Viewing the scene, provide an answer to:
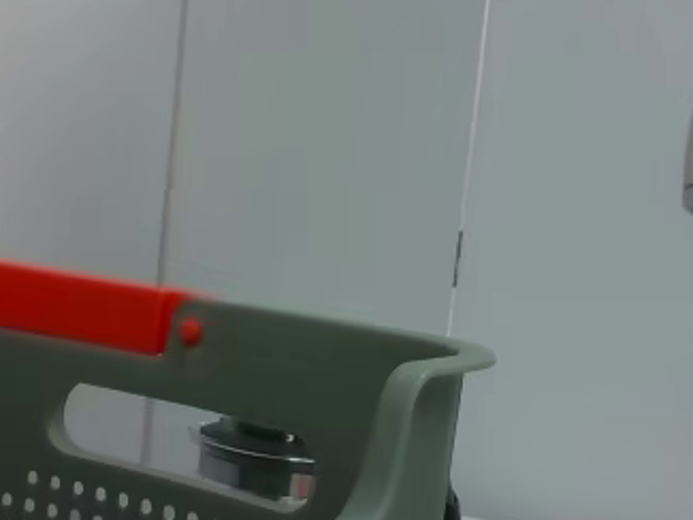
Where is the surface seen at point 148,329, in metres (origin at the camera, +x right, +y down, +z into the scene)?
(-0.068, 0.024, 0.441)

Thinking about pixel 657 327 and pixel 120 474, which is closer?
pixel 120 474

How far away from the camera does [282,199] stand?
74.6 centimetres

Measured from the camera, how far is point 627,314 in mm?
929

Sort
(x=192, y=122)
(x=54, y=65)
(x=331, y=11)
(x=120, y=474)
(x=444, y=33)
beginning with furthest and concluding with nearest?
(x=444, y=33)
(x=331, y=11)
(x=192, y=122)
(x=54, y=65)
(x=120, y=474)

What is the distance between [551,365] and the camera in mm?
958

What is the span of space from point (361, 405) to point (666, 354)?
575 mm

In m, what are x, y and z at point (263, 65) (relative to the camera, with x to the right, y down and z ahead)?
(-0.045, -0.107, 0.710)

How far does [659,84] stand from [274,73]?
0.323m

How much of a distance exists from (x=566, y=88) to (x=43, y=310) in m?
0.574

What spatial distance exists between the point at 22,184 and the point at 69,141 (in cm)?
3.4

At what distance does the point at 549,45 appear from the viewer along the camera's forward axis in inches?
37.64

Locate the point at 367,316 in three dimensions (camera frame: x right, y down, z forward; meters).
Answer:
(0.014, 0.038, 0.863)

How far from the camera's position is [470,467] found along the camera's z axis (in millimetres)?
991

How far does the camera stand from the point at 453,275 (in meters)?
0.982

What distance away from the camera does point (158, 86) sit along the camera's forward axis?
63.3cm

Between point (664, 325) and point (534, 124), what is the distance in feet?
0.569

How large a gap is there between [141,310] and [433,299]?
52.5 cm

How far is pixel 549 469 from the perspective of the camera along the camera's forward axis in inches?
37.80

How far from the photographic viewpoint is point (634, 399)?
0.927 m

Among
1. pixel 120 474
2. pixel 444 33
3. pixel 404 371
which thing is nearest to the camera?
pixel 404 371

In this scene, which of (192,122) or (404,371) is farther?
(192,122)

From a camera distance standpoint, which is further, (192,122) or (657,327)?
(657,327)
